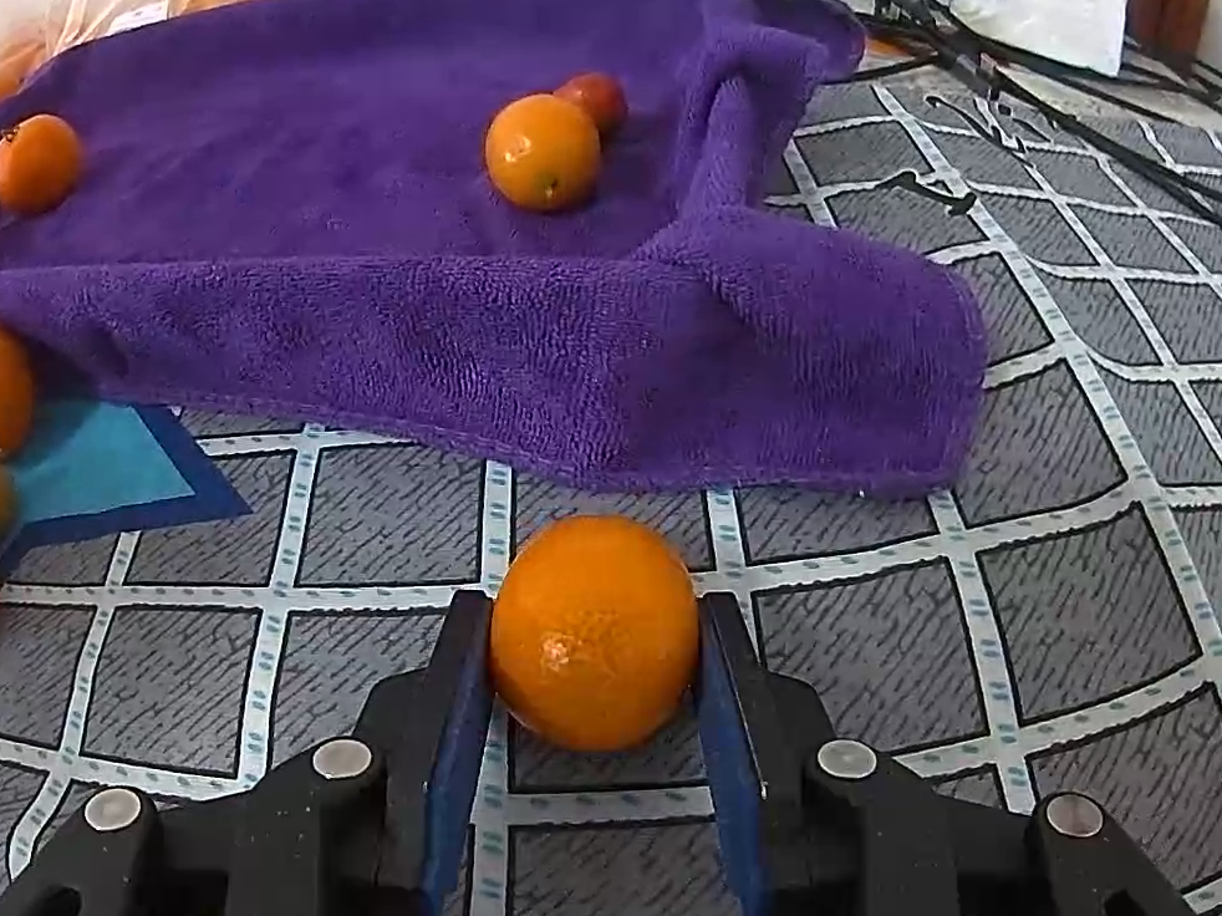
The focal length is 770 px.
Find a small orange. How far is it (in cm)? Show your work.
Location: (543, 152)
Opposite edges: (483, 153), (601, 153)
Apparent size = 601 − 483 = 118 px
True size ≈ 3.1 cm
Distance = focal length × true size ÷ apparent size = 770 × 3.1 ÷ 118 = 20.2 cm
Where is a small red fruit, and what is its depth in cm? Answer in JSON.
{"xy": [595, 98], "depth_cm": 21.3}
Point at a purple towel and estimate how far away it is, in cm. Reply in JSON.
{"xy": [381, 270], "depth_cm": 14.0}
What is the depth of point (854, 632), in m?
0.121
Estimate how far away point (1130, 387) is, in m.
0.147
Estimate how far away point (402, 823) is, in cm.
6.8
